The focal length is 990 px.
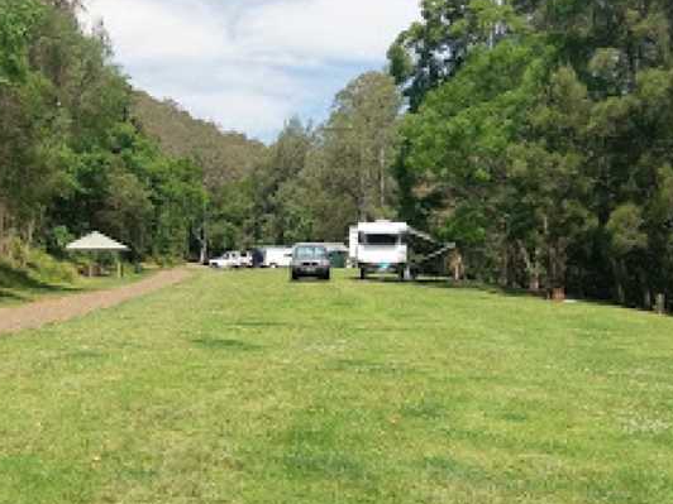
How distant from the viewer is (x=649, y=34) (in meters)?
41.2

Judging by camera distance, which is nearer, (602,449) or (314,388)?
(602,449)

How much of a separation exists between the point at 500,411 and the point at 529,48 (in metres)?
39.0

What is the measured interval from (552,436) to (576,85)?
115ft

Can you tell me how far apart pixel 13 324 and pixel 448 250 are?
4040cm

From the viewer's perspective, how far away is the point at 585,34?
4616 centimetres

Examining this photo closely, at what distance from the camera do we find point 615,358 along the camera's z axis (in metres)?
18.4

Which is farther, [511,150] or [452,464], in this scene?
[511,150]

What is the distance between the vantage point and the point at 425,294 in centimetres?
3660

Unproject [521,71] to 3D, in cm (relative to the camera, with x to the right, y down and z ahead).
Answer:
(879, -862, 4762)

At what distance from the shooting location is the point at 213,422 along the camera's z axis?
9.75 meters

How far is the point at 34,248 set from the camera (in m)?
60.8

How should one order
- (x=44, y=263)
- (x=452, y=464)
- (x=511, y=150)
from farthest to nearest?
(x=44, y=263), (x=511, y=150), (x=452, y=464)

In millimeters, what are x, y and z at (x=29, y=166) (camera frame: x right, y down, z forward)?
(-12597, -3531, 39735)

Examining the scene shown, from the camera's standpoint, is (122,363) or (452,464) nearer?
(452,464)

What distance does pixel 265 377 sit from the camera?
12853mm

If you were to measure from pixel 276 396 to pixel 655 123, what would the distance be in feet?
110

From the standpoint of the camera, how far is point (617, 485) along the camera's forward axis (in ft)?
26.1

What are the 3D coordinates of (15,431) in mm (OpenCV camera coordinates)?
(-3005, 1687, 9103)

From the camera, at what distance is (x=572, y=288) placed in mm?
53500

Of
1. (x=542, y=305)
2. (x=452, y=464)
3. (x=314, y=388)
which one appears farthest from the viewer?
(x=542, y=305)

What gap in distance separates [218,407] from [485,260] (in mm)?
58438

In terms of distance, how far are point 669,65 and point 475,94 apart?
10.2 metres
